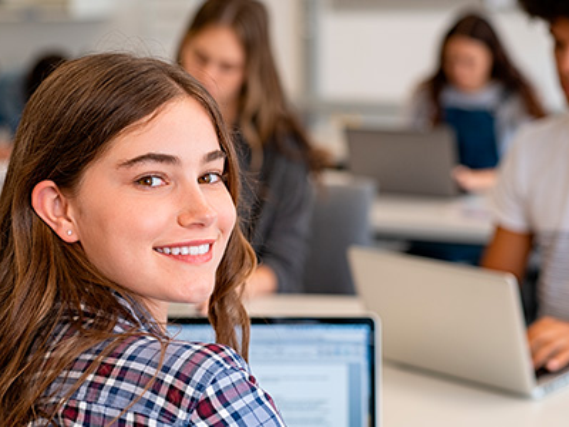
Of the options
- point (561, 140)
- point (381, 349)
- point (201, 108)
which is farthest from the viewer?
point (561, 140)

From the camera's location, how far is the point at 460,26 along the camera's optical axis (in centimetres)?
436

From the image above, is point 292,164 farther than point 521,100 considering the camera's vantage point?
No

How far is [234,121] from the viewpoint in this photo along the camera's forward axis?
8.15ft

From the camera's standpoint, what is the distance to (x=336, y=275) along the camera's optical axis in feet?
9.22

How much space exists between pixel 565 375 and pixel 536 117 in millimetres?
2654

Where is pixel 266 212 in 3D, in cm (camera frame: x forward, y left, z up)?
(253, 4, 0)

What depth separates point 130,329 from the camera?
1.04m

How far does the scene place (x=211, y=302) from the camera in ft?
4.30

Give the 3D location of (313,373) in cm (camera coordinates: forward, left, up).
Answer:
(148, -4, -23)

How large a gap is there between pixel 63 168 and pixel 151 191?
0.10 m

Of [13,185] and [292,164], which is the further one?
[292,164]

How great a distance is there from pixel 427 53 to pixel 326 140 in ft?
2.81

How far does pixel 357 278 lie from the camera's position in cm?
187

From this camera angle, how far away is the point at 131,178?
1063 millimetres

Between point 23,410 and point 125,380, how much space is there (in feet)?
0.39

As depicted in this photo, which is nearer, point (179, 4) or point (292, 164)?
point (292, 164)

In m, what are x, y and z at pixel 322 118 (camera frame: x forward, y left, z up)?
(5.71, -0.21, 0.52)

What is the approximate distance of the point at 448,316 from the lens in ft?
5.64

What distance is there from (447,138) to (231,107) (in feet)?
3.71

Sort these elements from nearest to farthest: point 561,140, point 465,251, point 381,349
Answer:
point 381,349
point 561,140
point 465,251

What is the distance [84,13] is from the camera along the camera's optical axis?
5966 millimetres

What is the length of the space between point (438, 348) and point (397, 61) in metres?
3.81
